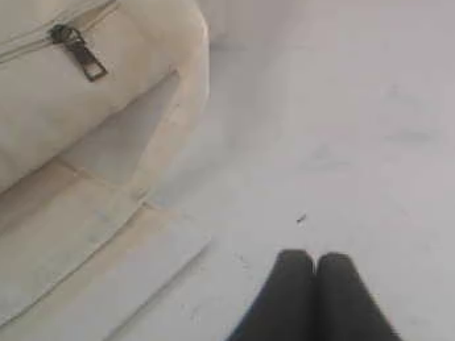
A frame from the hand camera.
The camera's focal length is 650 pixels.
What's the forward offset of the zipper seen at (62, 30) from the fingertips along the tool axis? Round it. Around 9 inches
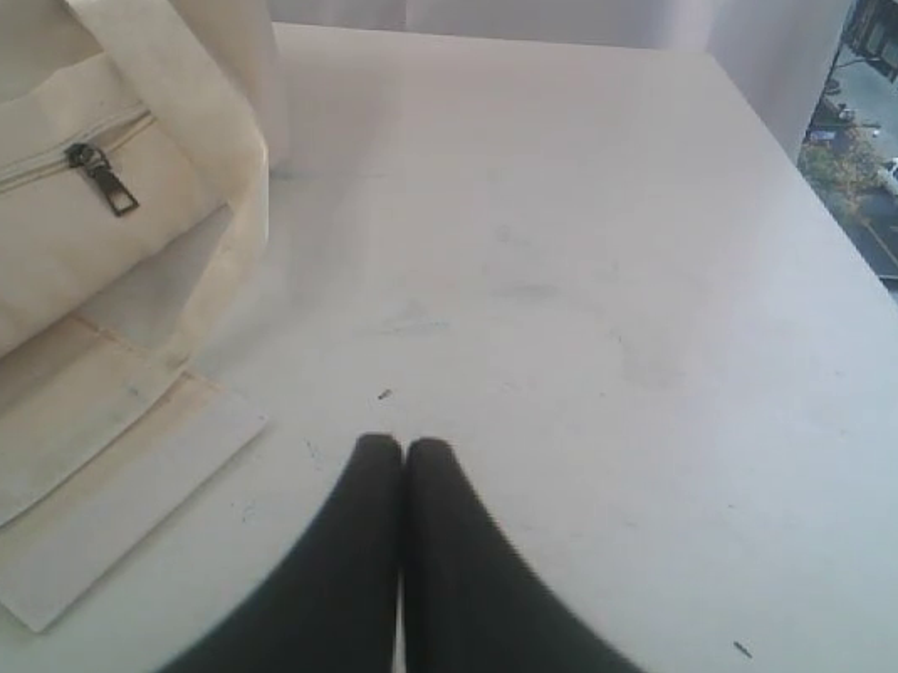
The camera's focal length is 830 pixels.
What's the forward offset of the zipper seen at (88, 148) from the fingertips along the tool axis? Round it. Around 9 inches
